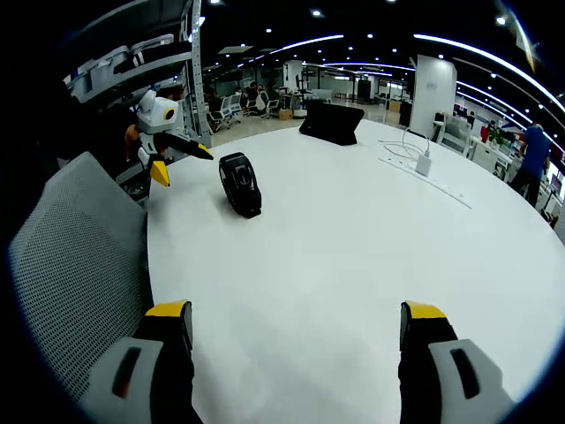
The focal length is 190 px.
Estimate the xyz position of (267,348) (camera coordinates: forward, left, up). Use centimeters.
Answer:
(14.3, 2.0, -12.2)

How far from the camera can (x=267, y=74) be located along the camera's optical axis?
499.2 cm

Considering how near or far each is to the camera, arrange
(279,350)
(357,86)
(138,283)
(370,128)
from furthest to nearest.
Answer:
(357,86)
(370,128)
(138,283)
(279,350)

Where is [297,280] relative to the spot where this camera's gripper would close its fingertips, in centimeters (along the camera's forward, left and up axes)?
(7.7, -0.5, -0.9)

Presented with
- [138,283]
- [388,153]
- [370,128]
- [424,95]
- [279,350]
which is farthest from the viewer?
[424,95]

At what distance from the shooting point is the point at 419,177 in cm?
39.4

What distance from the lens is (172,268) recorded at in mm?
213

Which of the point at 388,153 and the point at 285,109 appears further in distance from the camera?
the point at 285,109

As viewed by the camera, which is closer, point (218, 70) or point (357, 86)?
point (218, 70)

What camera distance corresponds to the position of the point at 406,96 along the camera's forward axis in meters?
3.806

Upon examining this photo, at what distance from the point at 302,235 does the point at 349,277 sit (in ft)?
0.291

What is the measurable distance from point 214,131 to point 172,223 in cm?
459.9

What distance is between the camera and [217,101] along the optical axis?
3641mm

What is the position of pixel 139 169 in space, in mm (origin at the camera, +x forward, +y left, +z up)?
(797, 870, 278)

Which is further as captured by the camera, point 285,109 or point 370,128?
point 285,109

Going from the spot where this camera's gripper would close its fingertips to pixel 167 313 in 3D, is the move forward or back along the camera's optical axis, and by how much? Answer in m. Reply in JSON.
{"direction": "back", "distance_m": 0.047}

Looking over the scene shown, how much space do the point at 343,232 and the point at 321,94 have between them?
558.4cm

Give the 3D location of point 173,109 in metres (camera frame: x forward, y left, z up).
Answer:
(0.268, 0.226, 0.209)

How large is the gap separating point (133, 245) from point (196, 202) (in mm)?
151

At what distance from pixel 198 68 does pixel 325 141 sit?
85.5 cm

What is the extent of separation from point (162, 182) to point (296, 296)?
255mm

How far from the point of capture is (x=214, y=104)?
3675 millimetres

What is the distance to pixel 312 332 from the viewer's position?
155 millimetres

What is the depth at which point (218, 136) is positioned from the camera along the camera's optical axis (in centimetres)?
353.3

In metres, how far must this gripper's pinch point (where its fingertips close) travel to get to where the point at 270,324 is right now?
0.061

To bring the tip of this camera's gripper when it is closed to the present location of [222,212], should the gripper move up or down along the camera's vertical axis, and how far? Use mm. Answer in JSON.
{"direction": "up", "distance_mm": 70}

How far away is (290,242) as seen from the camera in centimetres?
24.8
